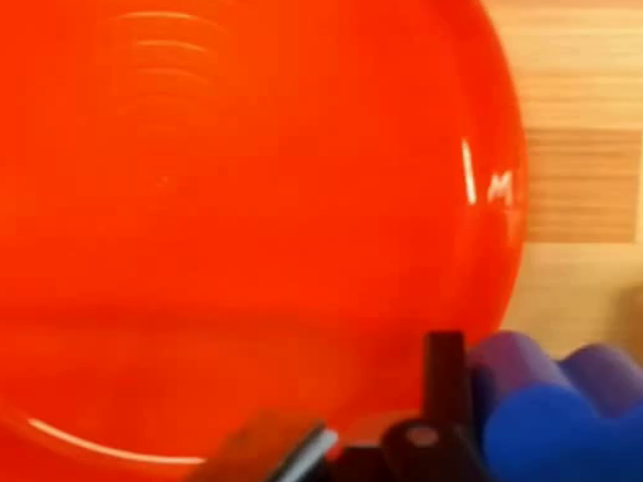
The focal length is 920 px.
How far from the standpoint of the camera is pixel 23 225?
261mm

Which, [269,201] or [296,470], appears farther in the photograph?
[269,201]

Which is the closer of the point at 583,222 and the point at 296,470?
the point at 296,470

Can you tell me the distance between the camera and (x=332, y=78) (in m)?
0.243

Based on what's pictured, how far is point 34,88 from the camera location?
0.253m

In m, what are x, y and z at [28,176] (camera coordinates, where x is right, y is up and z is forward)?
(-0.078, 0.017, 0.258)

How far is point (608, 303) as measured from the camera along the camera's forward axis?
24.4 cm

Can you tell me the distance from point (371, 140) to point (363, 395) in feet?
0.229

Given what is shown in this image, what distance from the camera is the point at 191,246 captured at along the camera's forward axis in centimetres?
25.7

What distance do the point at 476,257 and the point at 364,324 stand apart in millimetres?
36

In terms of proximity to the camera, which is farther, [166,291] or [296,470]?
[166,291]

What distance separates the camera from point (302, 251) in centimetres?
25.2

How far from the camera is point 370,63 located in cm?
24.1

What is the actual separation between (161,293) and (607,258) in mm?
122

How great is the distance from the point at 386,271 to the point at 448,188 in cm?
2.8

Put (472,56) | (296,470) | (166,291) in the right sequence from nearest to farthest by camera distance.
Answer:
1. (296,470)
2. (472,56)
3. (166,291)

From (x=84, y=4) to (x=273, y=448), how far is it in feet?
0.537

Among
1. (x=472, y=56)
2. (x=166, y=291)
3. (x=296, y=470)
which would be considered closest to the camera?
(x=296, y=470)

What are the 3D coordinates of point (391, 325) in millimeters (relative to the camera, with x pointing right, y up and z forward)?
(19, -23, 250)

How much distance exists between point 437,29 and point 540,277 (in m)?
0.071

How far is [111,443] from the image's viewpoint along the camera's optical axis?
0.884ft

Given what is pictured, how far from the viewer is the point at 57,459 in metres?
0.267

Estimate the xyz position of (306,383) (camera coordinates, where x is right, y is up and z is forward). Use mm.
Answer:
(-4, -40, 257)
